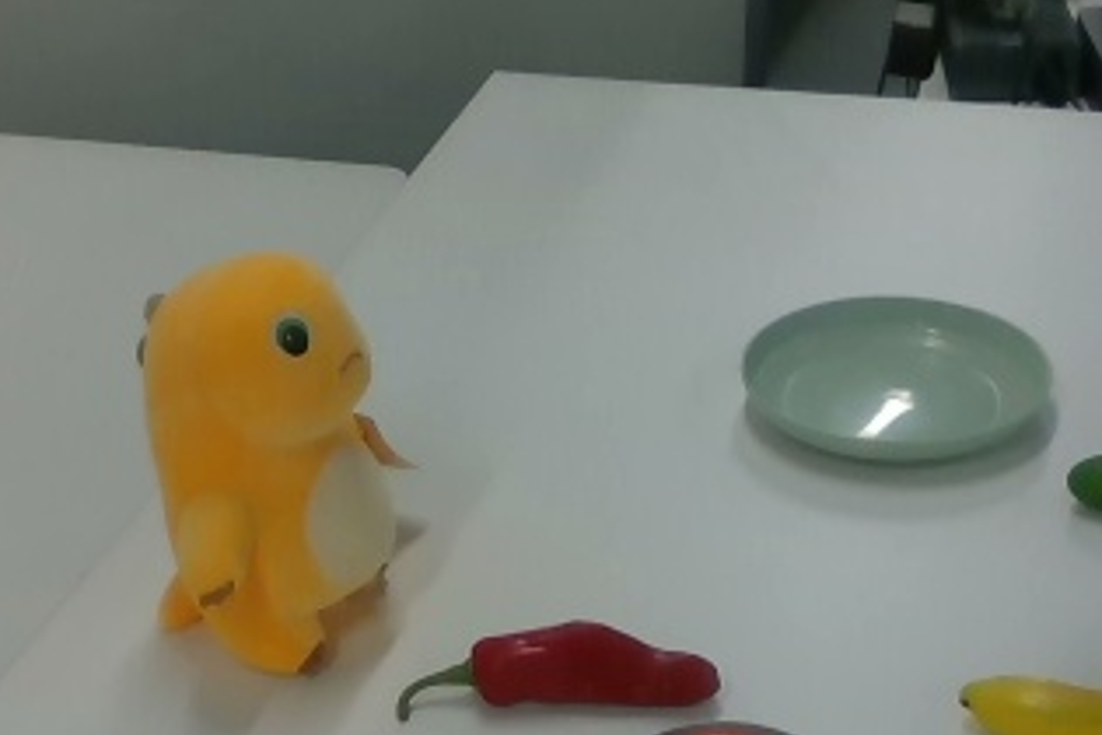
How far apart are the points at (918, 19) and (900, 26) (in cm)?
0.8
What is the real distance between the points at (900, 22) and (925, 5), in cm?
1.4
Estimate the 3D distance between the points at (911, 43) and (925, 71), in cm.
1.7
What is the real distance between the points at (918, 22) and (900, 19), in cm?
0.8
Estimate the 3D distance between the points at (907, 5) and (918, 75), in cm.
3.5
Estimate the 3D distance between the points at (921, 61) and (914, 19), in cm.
1.9
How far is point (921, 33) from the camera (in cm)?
95.4
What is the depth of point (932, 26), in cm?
95.7
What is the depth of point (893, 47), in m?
0.962
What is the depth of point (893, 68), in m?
0.975
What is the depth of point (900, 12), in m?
0.953
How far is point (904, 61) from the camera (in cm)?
96.4
